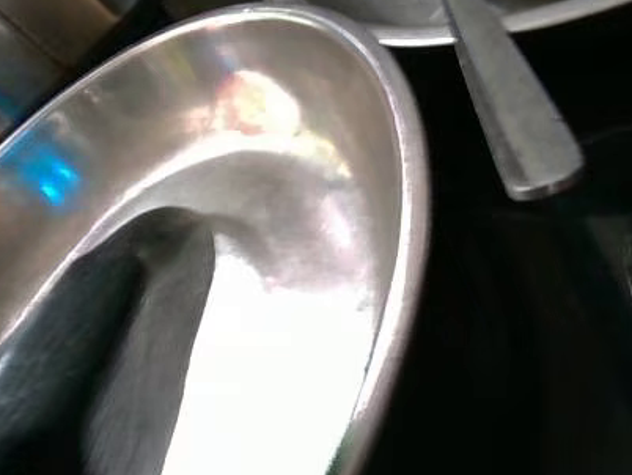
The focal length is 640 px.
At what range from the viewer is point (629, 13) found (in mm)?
105

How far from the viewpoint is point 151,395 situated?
74mm

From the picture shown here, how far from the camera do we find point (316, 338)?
14.0 cm

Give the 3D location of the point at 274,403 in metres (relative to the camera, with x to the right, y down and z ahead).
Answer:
(-0.009, 0.035, 0.138)

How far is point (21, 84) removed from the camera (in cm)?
27.8

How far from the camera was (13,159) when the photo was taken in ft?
0.659

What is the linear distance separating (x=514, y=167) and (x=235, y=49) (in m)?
0.099

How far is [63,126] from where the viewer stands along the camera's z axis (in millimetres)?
199

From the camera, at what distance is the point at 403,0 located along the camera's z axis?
0.178m

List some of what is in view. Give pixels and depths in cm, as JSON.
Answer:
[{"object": "fork", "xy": [477, 47], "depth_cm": 10.3}]

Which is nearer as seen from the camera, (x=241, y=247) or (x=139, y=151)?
(x=241, y=247)

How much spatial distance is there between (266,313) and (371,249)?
1.23 inches

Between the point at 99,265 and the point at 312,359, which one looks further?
the point at 312,359

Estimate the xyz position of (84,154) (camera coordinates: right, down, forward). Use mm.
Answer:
(-75, -27, 202)

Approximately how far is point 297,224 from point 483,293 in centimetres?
5.2

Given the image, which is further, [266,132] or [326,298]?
[266,132]

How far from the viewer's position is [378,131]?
127 millimetres

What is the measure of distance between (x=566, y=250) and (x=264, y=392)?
70mm
